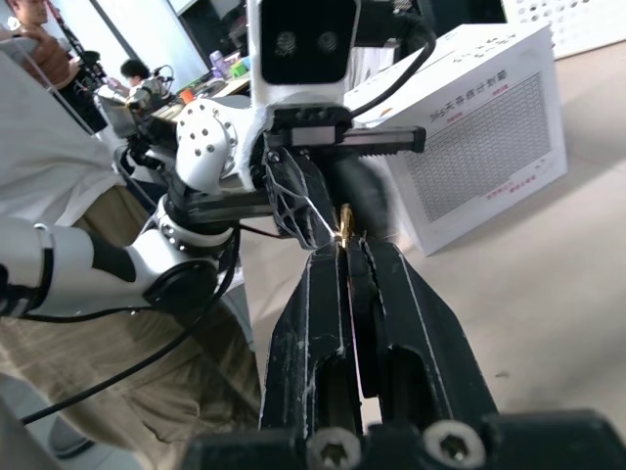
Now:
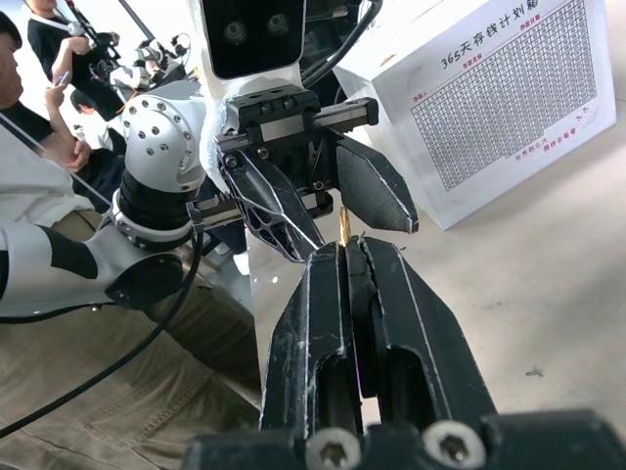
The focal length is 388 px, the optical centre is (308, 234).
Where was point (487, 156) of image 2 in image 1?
[464, 194]
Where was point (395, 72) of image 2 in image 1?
[393, 123]
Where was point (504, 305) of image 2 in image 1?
[476, 321]
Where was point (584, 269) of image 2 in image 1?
[541, 292]
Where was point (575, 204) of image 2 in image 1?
[535, 238]
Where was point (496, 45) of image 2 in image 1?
[473, 106]
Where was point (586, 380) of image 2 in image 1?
[541, 380]
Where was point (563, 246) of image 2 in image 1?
[525, 272]
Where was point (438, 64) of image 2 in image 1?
[427, 118]
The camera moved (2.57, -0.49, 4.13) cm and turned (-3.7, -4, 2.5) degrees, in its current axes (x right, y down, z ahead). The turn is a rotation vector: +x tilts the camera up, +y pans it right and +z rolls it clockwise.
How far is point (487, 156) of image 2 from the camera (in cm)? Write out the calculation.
Match in image 1: (464, 194)
Lens distortion: small
Corrected for the turn = (464, 194) rotated by (3.7, 4, -2.5) degrees = (496, 159)
Disparity in x = 496 - 487 = 9 px, too small to triangulate
Depth by eye ~ 28.4 cm
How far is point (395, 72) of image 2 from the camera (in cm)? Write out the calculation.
Match in image 1: (393, 123)
Lens distortion: small
Corrected for the turn = (393, 123) rotated by (3.7, 4, -2.5) degrees = (418, 89)
Disparity in x = 418 - 395 = 23 px
Pixels from centre = 418 - 308 = 110 px
Depth = (focal length * move right - pixels from centre * move ahead) / disparity = (388 * 2.57 - 110 * 4.13) / 23 = (997.16 - 454.3) / 23 = 542.86 / 23 = 23.6 cm
